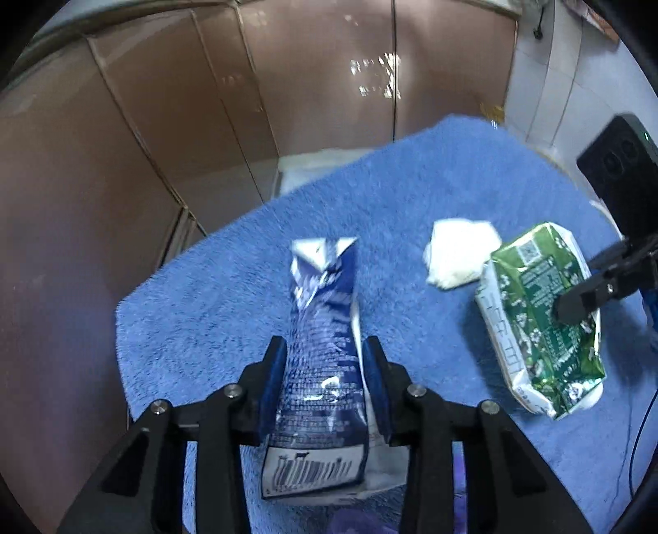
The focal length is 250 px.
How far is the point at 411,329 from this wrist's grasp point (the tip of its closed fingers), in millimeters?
73

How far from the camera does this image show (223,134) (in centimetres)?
45.6

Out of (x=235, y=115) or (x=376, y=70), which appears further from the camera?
(x=376, y=70)

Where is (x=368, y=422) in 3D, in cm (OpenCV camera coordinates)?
(1.7, 5.7, 8.7)

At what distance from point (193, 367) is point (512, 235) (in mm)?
310

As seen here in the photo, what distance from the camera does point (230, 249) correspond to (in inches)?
8.70

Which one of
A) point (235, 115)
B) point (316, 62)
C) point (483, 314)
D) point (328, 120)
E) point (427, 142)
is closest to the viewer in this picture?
point (483, 314)

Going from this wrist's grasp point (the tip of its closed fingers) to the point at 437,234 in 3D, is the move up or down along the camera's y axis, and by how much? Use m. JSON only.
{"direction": "up", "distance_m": 0.069}

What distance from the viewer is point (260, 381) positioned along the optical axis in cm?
8.4

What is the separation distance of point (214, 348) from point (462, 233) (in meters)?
0.217

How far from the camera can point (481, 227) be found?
180 mm

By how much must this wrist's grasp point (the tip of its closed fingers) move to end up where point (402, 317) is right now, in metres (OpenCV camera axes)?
(0.055, -0.006, 0.045)

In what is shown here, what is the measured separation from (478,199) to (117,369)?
41.9 cm

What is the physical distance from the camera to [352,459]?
0.075 m

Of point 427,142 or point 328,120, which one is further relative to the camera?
point 328,120

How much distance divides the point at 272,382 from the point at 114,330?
0.764 ft

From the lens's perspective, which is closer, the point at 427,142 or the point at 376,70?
the point at 427,142

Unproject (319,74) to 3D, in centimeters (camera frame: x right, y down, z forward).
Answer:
(-2.1, -65.5, 62.1)

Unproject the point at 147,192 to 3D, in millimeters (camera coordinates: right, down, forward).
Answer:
(-231, -111, 253)

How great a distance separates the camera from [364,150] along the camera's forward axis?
908mm

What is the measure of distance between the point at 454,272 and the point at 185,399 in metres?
0.227

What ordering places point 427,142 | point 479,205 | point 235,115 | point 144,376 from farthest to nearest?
point 235,115, point 427,142, point 479,205, point 144,376

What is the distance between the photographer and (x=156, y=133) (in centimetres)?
25.1

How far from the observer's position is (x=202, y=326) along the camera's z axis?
189 millimetres

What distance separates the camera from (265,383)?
83 millimetres

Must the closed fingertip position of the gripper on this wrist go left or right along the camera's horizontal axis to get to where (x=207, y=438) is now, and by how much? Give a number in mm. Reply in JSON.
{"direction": "left", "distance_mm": 32}

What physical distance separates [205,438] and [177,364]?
6.07 inches
